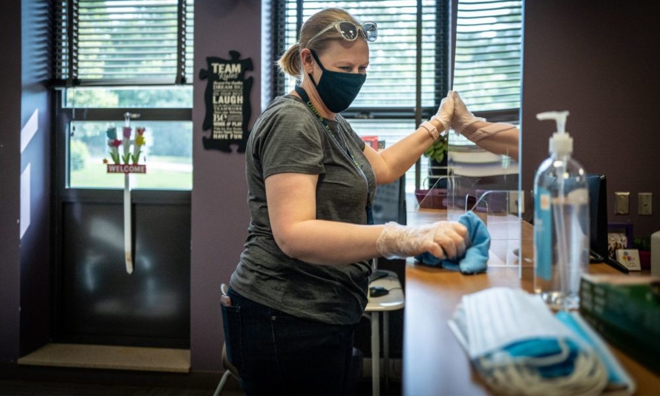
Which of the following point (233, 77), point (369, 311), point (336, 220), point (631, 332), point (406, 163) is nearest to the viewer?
point (631, 332)

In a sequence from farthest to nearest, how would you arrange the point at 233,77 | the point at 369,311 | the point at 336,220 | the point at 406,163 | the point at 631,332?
1. the point at 233,77
2. the point at 369,311
3. the point at 406,163
4. the point at 336,220
5. the point at 631,332

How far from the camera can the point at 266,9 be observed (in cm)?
312

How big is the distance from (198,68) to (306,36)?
1.81 meters

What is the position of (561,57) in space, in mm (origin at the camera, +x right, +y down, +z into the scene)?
(1116, -678, 2697)

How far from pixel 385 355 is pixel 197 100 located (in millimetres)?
1689

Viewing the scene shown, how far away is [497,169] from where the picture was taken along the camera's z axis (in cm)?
150

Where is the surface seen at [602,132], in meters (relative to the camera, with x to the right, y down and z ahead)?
(1.31, -0.32, 2.70)

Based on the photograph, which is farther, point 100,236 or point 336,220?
point 100,236

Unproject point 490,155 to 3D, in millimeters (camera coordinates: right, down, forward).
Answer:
(448, -119, 1562)

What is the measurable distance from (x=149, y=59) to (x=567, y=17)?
233 centimetres

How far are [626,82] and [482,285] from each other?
2.03 m

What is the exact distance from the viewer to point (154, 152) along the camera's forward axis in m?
3.41

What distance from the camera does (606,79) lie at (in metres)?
2.68

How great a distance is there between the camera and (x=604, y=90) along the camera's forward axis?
2.68 meters

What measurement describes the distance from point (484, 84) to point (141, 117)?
2416 millimetres

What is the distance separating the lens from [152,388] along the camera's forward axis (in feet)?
10.3

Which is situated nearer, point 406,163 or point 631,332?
point 631,332

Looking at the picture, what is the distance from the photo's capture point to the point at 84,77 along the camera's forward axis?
3.43 metres

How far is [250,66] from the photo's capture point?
3041 millimetres

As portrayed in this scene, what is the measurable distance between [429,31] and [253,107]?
1151 millimetres

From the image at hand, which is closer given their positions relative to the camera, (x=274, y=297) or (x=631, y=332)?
(x=631, y=332)

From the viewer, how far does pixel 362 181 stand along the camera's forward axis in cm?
137
